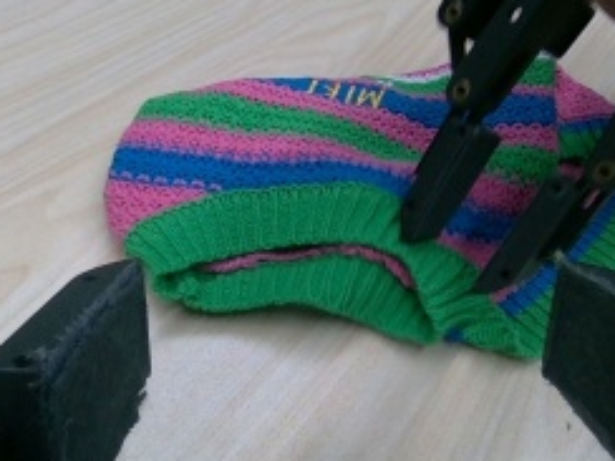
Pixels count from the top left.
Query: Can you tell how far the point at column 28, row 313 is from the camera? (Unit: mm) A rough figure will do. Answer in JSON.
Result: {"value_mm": 172}
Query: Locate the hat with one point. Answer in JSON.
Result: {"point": [308, 182]}
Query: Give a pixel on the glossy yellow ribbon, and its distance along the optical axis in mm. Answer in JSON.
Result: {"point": null, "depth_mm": null}
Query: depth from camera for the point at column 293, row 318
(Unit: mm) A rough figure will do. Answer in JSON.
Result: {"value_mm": 180}
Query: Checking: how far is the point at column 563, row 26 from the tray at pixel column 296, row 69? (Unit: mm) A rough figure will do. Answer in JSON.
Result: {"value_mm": null}
